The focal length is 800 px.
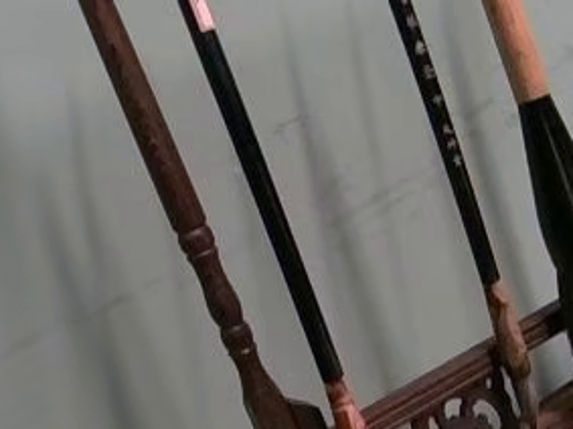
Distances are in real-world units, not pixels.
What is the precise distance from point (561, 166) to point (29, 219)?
22.5 cm

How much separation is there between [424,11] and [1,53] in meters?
0.217

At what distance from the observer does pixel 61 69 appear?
13.95 inches

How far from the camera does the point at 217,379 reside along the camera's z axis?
396mm

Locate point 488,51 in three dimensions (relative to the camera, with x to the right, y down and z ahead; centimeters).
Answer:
(10.8, -8.7, 45.3)

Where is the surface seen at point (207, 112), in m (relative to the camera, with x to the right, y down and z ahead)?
(-0.038, -0.049, 0.385)

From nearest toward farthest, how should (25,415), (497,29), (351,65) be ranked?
1. (497,29)
2. (25,415)
3. (351,65)

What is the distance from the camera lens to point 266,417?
28.2 cm

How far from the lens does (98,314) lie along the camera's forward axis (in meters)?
0.369

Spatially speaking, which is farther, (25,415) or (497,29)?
(25,415)

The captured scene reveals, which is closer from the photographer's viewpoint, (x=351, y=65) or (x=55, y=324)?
(x=55, y=324)

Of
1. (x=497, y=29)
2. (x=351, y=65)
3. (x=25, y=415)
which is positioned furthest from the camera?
(x=351, y=65)

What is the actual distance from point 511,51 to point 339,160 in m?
0.118

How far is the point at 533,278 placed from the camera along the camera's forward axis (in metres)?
0.471

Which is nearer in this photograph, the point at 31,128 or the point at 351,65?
the point at 31,128

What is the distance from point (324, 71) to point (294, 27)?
0.088 feet

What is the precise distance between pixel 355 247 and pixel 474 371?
0.111 meters

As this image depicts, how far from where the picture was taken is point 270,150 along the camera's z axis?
0.401 m

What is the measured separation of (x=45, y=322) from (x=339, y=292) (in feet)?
0.499

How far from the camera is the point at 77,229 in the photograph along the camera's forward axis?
36.2cm

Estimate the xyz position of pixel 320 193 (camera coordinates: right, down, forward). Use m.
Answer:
(0.017, -0.010, 0.415)

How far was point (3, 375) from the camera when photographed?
1.153 ft

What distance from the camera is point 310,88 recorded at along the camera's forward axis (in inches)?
16.07
